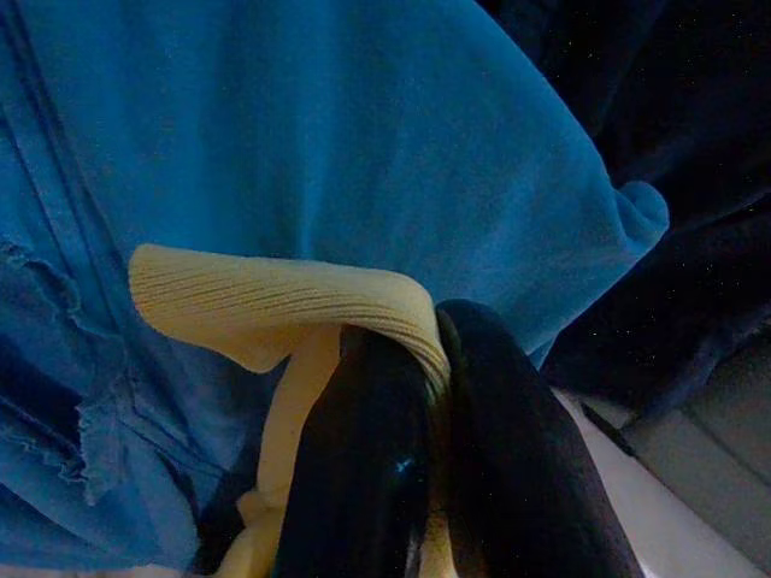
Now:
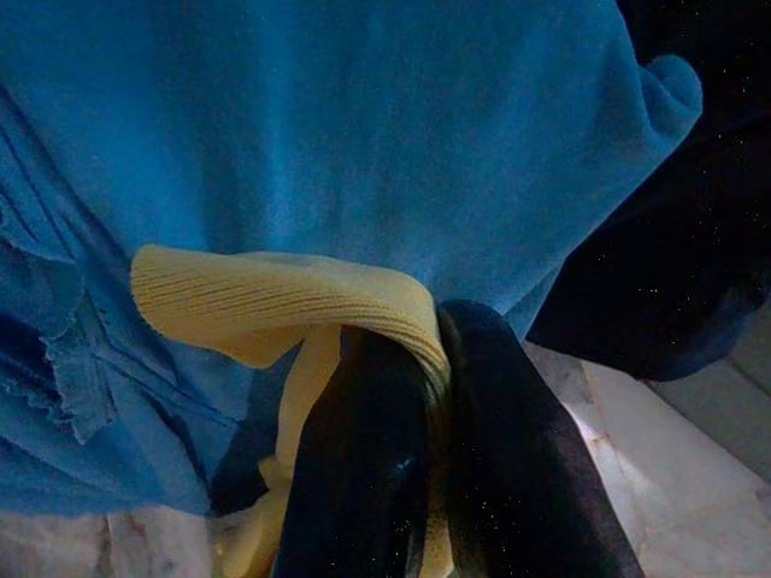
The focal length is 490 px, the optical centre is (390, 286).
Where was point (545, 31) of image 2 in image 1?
[526, 193]
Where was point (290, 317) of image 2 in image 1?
on the gripper
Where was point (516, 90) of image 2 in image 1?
[502, 234]
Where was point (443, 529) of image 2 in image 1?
on the gripper
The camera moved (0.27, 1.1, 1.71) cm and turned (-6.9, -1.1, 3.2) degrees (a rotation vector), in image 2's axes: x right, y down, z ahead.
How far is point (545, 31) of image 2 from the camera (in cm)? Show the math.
In image 1: (526, 193)
Lens distortion: small
Corrected for the turn = (526, 193) rotated by (6.9, 1.1, -3.2) degrees = (533, 121)
Disparity in y = 121 − 31 = 90 px
Pixels from centre = 121 − 286 = -165 px
Depth = (focal length × move down − pixels from centre × move ahead) / disparity = (490 × 1.1 − (-165) × 1.71) / 90 = (539 − (-282.15)) / 90 = 821.15 / 90 = 9.1 cm
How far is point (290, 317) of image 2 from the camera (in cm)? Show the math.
In image 1: it moves with the camera, so can't triangulate
Depth ≈ 7.6 cm
